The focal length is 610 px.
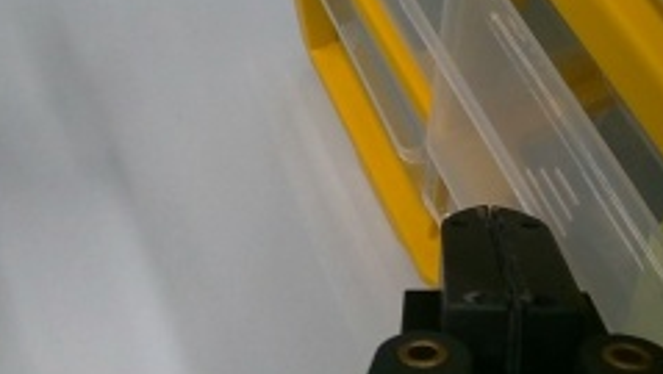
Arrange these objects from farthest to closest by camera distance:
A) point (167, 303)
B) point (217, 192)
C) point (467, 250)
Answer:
point (217, 192) → point (167, 303) → point (467, 250)

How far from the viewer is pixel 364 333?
0.285m

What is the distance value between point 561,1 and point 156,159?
27.2 cm

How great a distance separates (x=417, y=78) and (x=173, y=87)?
0.195 meters

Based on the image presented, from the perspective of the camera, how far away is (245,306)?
297 mm

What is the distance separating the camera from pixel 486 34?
143 mm

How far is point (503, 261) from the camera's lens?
0.094 m

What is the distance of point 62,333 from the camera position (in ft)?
0.980

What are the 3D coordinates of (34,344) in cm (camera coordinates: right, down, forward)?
(-13.4, 7.3, 29.8)

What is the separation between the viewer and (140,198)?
1.072 feet

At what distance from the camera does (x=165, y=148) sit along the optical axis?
1.113 ft

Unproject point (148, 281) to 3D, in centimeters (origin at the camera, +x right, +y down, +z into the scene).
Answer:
(-8.6, 4.6, 30.7)

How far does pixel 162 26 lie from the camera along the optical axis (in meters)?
0.374

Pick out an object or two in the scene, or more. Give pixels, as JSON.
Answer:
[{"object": "clear drawer", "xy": [509, 114]}]

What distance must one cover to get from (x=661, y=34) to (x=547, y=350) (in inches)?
1.94

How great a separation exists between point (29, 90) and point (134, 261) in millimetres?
122

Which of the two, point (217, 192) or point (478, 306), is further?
point (217, 192)

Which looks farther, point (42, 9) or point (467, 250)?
point (42, 9)
